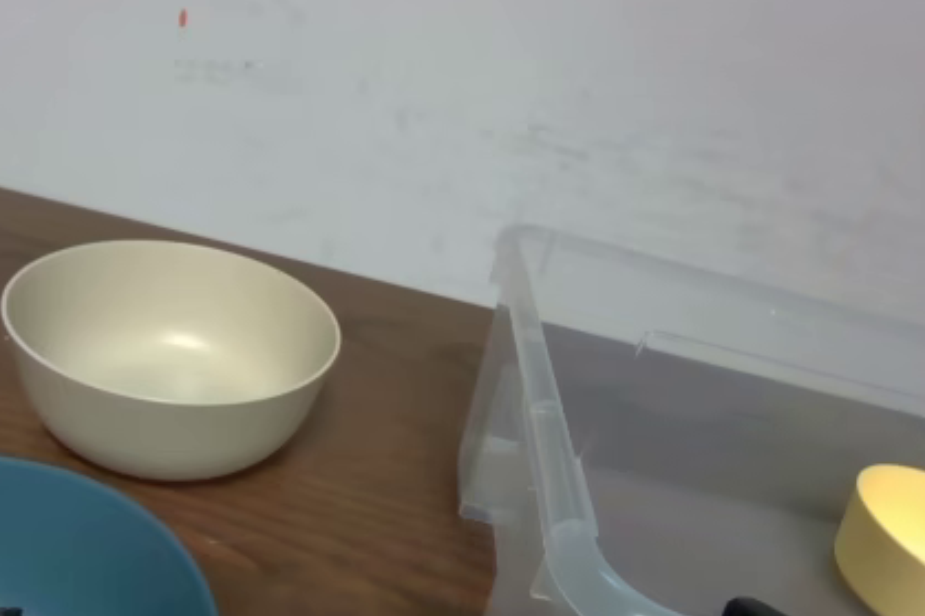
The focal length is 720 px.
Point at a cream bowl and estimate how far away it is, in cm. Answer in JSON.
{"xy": [177, 343], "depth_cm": 43.9}
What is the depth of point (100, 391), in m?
0.304
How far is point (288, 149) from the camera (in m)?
0.563
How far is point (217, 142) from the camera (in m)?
0.567
